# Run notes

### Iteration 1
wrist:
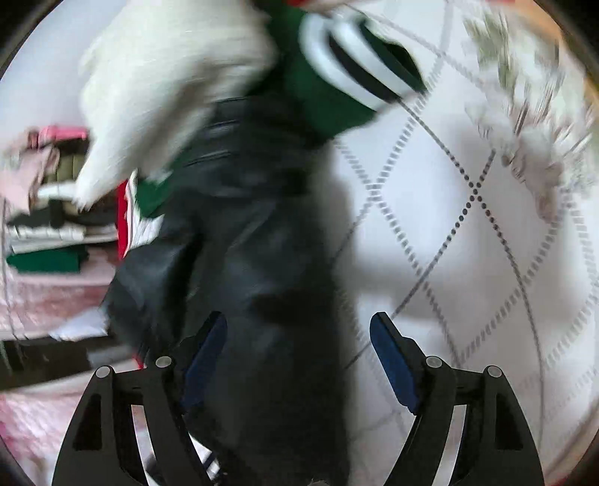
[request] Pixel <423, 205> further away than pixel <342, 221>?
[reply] no
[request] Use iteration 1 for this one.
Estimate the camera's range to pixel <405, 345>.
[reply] Pixel <405, 345> appears at a camera distance of 8.1 centimetres.
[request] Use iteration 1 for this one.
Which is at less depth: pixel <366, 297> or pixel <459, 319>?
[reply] The nearer to the camera, of pixel <366, 297> and pixel <459, 319>, is pixel <459, 319>.

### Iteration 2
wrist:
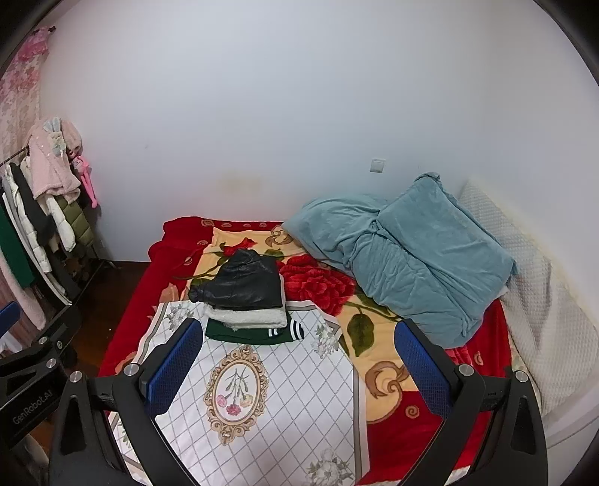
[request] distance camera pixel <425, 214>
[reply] Measured from the camera, pixel <425, 214> is 109.9 centimetres away.
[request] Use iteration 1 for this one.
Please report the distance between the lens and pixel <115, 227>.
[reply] Pixel <115, 227> sits 114.3 centimetres from the camera.
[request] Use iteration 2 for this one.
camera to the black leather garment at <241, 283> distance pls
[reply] The distance between the lens and the black leather garment at <241, 283> is 93.2 centimetres.
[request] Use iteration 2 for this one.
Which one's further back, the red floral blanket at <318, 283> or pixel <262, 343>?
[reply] Looking at the red floral blanket at <318, 283> and pixel <262, 343>, the one further back is the red floral blanket at <318, 283>.
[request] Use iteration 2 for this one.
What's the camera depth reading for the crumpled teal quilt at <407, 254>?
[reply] From the lens, the crumpled teal quilt at <407, 254> is about 105.7 centimetres away.
